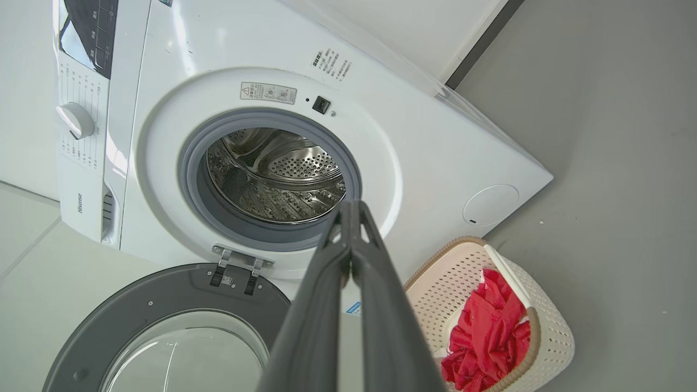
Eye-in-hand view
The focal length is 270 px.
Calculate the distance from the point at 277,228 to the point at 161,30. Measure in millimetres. I get 444mm.
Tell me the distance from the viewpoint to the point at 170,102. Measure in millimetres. That's 405mm.
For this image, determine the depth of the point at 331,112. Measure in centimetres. The depth is 42.7cm.
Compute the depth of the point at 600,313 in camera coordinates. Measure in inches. The point at 600,313 sits about 15.8in away.
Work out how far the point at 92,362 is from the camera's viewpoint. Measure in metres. It's about 0.446m away.
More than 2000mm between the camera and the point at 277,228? No
